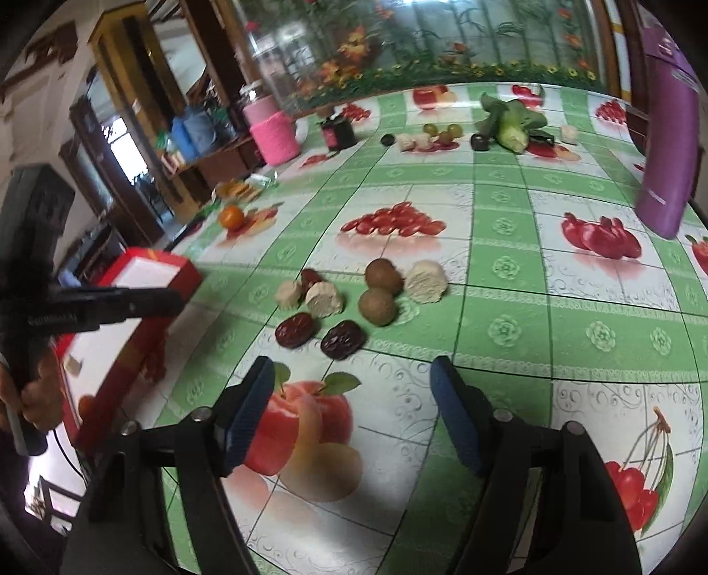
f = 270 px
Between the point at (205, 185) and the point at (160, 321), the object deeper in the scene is the point at (205, 185).
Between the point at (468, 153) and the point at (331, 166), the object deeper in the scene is the point at (331, 166).
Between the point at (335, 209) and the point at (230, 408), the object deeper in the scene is the point at (335, 209).
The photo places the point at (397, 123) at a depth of 0.465 metres.
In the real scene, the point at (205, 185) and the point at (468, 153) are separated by 2.173 metres, point to point.
